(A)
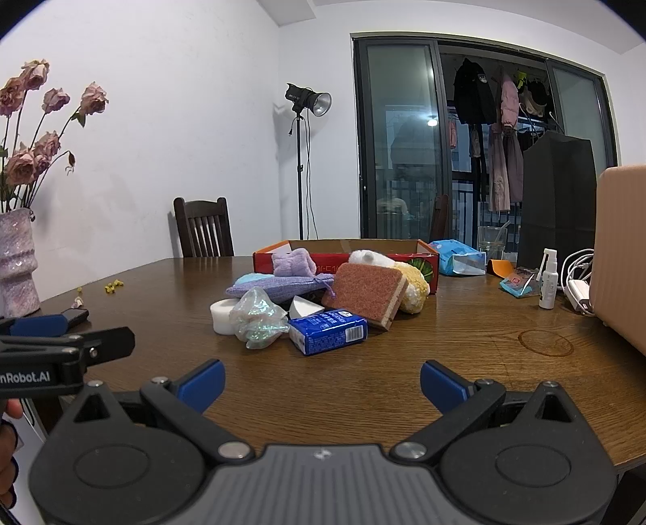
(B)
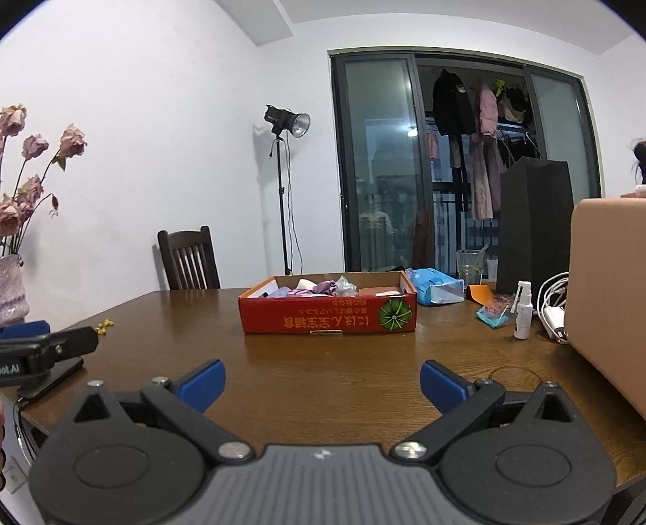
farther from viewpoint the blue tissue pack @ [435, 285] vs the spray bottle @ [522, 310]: the blue tissue pack
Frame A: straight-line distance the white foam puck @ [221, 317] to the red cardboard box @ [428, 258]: 32.9 cm
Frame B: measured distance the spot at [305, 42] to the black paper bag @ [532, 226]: 231.6 cm
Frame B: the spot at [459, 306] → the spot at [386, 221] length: 168.2 cm
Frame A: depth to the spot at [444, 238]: 171.9 cm
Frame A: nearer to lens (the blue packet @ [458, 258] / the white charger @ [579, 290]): the white charger
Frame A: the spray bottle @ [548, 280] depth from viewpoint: 37.6 cm
